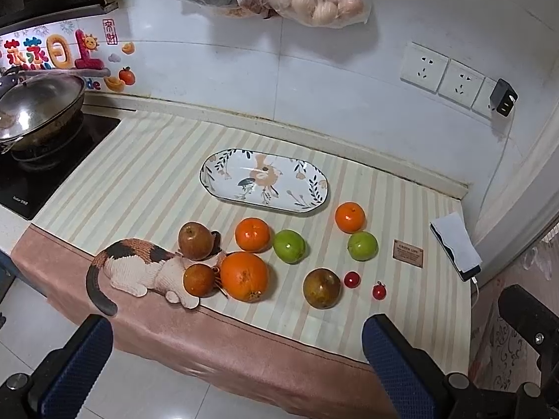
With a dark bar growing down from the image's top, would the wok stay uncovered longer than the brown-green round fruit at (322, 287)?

no

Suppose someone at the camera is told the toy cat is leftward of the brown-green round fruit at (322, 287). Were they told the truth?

yes

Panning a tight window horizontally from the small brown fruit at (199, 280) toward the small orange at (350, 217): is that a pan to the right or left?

right

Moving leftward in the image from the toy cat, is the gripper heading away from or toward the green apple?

away from

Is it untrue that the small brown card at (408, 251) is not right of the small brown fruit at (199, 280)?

yes

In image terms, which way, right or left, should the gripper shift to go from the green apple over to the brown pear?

left

